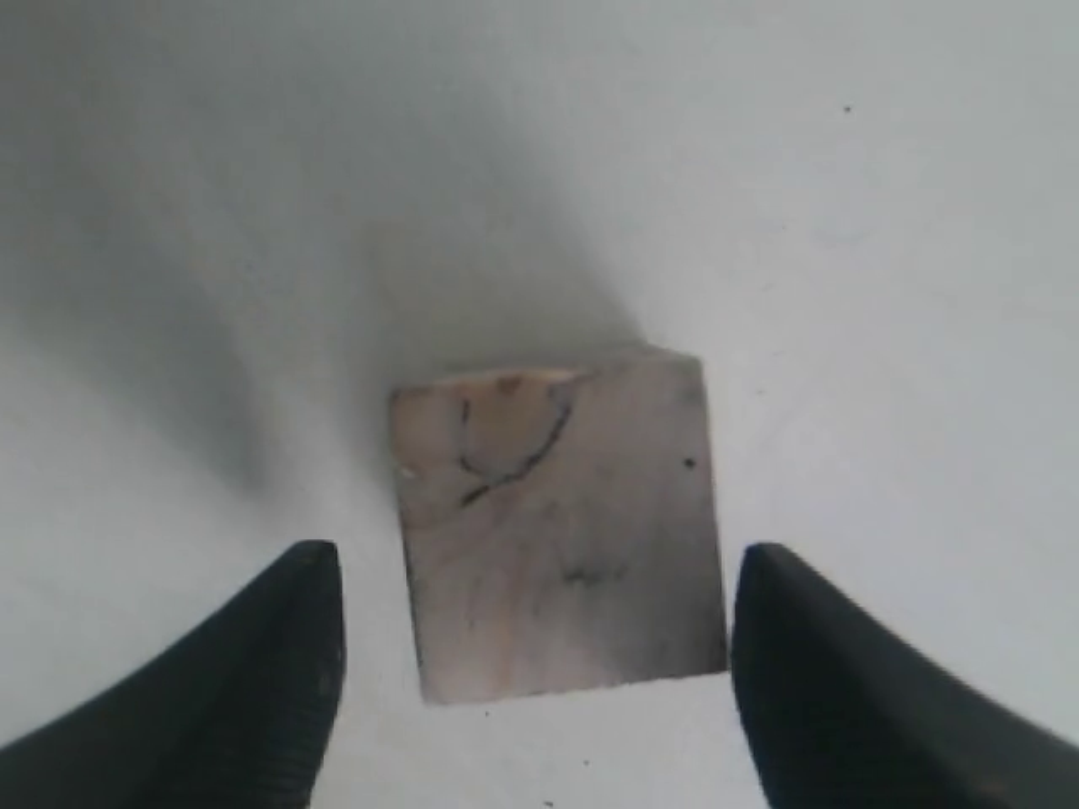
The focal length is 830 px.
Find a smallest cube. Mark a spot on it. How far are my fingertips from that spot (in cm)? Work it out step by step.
Where the fingertips would meet: at (533, 592), depth ≈ 12.0 cm
Smallest cube: at (560, 540), depth ≈ 10.2 cm
Ahead = object depth - fingertip depth = 10.2 - 12.0 = -1.8 cm
Right of the fingertips ≈ 0.3 cm
Down from the fingertips ≈ -1.1 cm
Straight-line distance = √(ahead² + right² + down²) = √((-1.8)² + 0.3² + (-1.1)²) = 2.1 cm
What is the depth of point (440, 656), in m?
0.10
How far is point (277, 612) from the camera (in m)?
0.09
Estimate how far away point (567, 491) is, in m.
0.10
